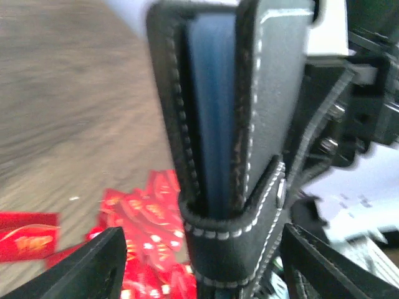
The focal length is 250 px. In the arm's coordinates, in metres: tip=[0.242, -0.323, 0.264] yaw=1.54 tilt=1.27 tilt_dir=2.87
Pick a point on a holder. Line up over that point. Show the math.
Holder: pixel (249, 125)
Where the gripper would land: (203, 240)
Error right in the picture ≈ -0.031 m (measured in the arm's xy plane; from this camera angle, the point appears right of the landing spot)
Error up in the picture ≈ -0.004 m
Picture right, in the arm's axes = (cos(yaw), sin(yaw)) = (cos(1.54), sin(1.54)) = (0.031, 1.000)
Picture up, in the arm's axes = (-sin(yaw), cos(yaw)) = (-1.000, 0.031)
Move = error right × picture right + error up × picture up = -0.031 × (0.031, 1.000) + (-0.004) × (-1.000, 0.031) = (0.003, -0.031) m
Goal = tip + move = (0.242, -0.323) + (0.003, -0.031) = (0.245, -0.354) m
Distance to move = √(0.003² + (-0.031)²) = 0.031 m
Already lined up (within 0.02 m)? 0.031 ≥ 0.02, so no
